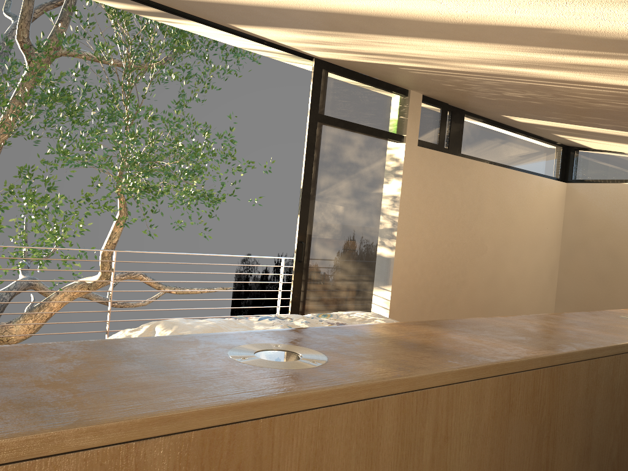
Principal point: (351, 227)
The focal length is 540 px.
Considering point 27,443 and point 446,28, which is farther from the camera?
point 446,28

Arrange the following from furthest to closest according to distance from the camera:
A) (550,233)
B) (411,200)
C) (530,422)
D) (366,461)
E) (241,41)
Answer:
(550,233) > (411,200) > (241,41) > (530,422) > (366,461)

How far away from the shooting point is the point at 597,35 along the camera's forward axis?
7.77 feet

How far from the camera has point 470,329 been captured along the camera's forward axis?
1142 mm

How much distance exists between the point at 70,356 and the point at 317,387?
31 cm

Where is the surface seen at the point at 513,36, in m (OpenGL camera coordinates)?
(0.79, 0.93, -2.65)

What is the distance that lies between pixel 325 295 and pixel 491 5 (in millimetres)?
2885

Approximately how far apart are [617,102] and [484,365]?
136 inches

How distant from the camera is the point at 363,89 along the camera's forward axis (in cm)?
471

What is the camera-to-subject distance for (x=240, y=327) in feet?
9.35

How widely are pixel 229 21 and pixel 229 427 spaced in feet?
11.6

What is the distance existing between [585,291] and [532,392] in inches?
249

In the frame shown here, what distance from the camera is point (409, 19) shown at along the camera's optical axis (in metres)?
2.72

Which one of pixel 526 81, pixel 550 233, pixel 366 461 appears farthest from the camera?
pixel 550 233

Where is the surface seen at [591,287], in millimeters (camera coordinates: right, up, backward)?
(2924, -739, -6618)

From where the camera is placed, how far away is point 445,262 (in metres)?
5.52

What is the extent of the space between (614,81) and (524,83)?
0.66 m

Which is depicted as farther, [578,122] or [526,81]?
[578,122]

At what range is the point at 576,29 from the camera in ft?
7.69

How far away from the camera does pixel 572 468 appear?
1033 mm

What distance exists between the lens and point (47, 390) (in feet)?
1.76

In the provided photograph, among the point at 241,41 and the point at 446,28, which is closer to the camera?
the point at 446,28

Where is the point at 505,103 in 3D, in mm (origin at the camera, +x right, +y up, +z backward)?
(1336, 1076, -4725)
